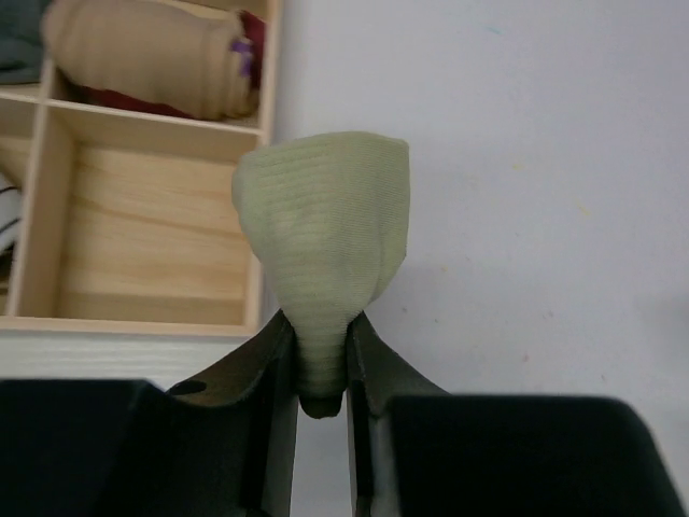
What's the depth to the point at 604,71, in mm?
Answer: about 379mm
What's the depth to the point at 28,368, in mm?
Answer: about 234mm
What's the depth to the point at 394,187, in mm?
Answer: about 122mm
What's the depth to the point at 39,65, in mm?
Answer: about 237mm
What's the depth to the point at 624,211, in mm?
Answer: about 362mm
